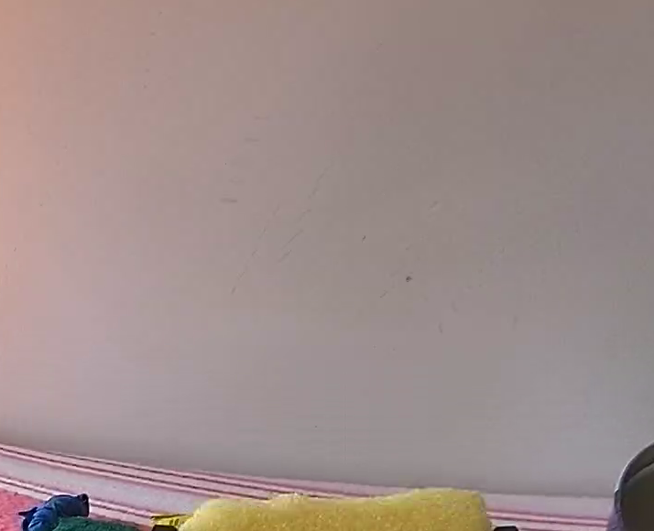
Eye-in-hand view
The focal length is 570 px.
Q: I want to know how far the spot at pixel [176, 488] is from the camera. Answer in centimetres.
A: approx. 36.2 centimetres
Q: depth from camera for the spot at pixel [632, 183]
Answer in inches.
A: approx. 12.5 inches
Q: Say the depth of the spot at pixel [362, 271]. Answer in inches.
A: approx. 14.4 inches
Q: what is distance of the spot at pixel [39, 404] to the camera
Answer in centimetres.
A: approx. 44.2 centimetres
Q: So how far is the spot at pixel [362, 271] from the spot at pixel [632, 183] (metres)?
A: approx. 0.185 metres
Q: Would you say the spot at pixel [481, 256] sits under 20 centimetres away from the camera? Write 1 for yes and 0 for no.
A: 0
